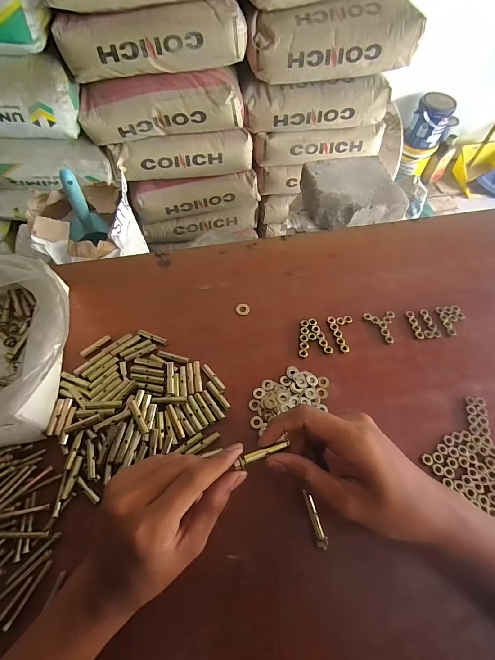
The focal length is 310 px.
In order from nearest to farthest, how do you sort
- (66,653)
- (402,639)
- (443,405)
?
(66,653)
(402,639)
(443,405)

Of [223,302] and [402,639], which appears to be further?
[223,302]

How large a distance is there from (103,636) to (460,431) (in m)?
0.35

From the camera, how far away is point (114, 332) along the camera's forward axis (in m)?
0.38

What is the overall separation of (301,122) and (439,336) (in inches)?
30.26

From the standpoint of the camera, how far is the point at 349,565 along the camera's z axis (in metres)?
0.28

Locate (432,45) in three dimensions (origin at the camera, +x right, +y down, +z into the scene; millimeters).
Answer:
(897, -1379, 1521)

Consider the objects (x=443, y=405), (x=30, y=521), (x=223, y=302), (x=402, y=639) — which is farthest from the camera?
(x=223, y=302)

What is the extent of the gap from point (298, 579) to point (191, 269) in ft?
1.19

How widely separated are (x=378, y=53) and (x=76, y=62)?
70.1 centimetres

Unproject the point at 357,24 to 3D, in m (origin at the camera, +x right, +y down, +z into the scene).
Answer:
(0.258, -0.711, 0.732)

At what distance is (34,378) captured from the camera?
26.3 centimetres

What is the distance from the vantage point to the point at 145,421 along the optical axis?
0.31 m

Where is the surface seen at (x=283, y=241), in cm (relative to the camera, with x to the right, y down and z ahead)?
(5.3, -13.1, 46.2)

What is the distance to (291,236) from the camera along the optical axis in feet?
1.54

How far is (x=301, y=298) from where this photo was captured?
411 millimetres

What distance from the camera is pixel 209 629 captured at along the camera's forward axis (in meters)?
0.25

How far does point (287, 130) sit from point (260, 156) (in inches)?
4.16

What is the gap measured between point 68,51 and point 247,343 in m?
0.80

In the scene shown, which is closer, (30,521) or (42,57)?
(30,521)

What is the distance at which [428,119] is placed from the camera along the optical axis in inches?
54.70

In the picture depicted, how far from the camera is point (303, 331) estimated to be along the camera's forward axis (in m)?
0.38

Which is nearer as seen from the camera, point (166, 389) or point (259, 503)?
point (259, 503)
